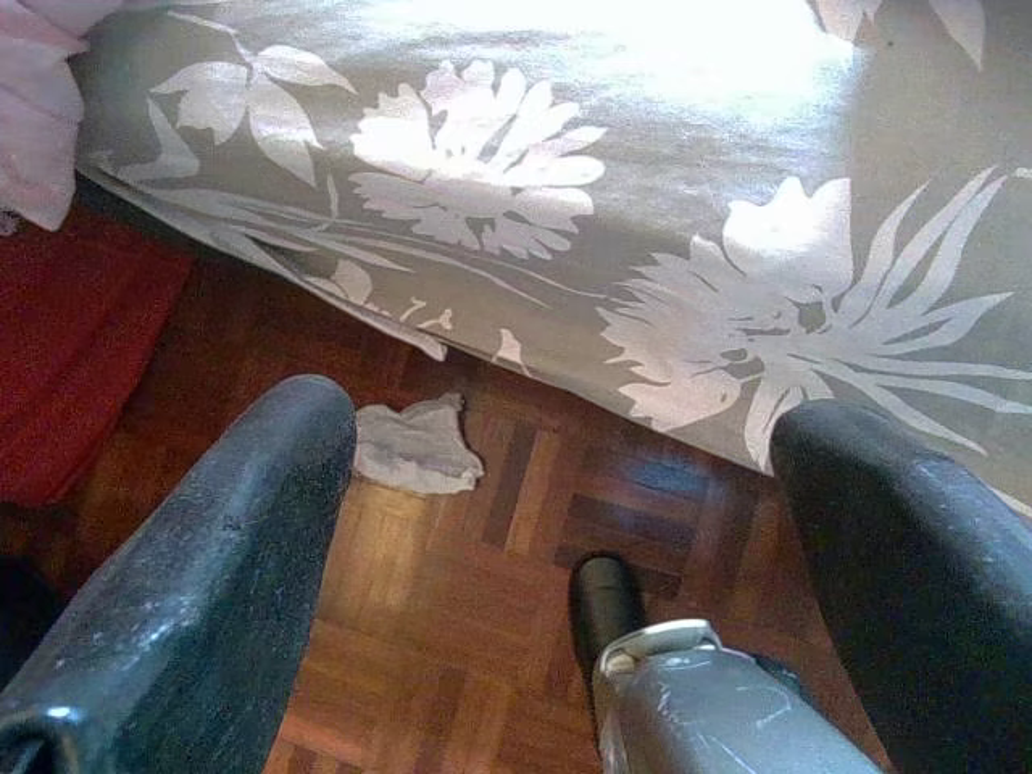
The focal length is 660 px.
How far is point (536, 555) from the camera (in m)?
0.672
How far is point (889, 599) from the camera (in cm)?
7.3
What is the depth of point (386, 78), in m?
0.261
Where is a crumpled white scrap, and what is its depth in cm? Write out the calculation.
Location: (416, 445)
Endpoints: (409, 407), (422, 492)
Apparent size = sqrt((422 - 409)^2 + (492 - 407)^2) = 86 px
True size ≈ 8.8 cm
Depth = focal length * true size / apparent size = 660 * 8.8 / 86 = 67.5 cm
